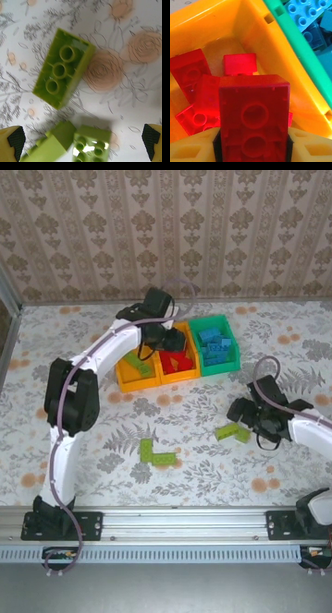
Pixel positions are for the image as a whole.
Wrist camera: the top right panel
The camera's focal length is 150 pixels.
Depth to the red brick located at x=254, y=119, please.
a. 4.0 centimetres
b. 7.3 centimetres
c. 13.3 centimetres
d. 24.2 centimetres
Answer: b.
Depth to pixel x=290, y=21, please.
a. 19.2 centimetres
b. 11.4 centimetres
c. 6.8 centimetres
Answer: b.
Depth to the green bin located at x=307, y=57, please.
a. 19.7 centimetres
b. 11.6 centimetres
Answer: b.
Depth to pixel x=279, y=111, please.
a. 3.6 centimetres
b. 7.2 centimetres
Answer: b.
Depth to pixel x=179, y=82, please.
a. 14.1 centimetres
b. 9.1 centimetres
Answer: a.
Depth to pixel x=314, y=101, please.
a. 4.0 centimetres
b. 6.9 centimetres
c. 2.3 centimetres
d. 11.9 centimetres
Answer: d.
